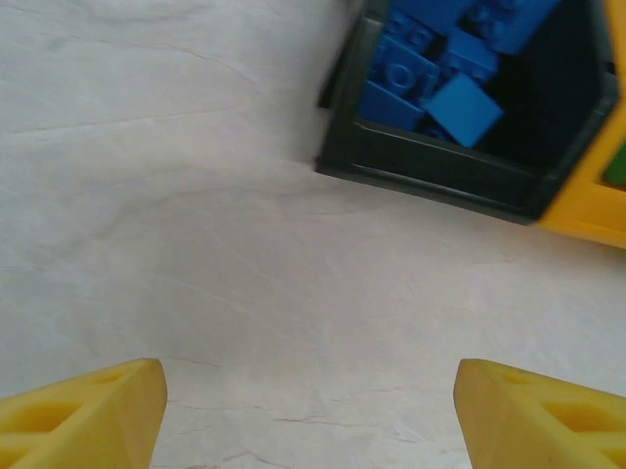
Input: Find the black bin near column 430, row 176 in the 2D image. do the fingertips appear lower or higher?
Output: Lower.
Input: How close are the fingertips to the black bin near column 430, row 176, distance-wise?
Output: Around 0.121 m.
